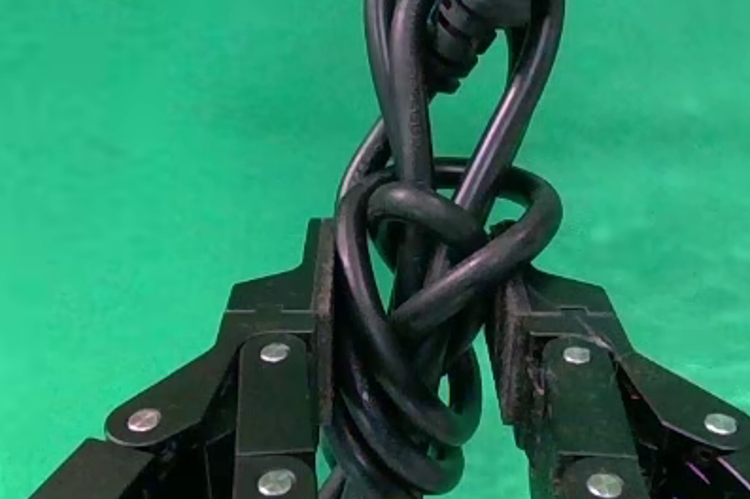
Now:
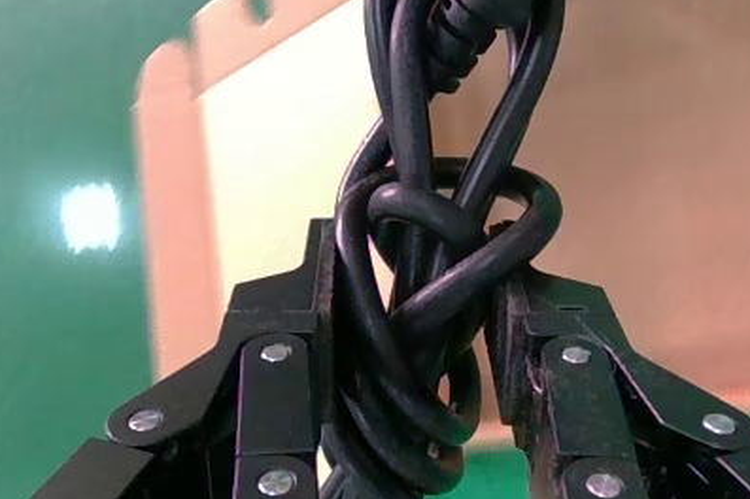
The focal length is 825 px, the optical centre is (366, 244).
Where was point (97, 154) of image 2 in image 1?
out of view
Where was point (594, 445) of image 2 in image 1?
on the gripper
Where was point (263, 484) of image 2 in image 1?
on the gripper
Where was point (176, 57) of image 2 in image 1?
out of view
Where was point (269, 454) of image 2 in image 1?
on the gripper
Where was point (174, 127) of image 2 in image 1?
out of view
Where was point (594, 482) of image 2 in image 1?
on the gripper
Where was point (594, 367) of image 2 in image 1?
on the gripper
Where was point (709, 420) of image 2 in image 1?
on the gripper
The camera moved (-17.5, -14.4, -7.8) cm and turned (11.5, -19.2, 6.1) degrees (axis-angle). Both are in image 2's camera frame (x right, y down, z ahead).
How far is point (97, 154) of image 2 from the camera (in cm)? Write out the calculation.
In image 1: out of view, so can't triangulate
Estimated depth ≈ 66.9 cm
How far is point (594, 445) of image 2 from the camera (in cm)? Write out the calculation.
In image 1: it moves with the camera, so can't triangulate
Estimated depth ≈ 10.4 cm
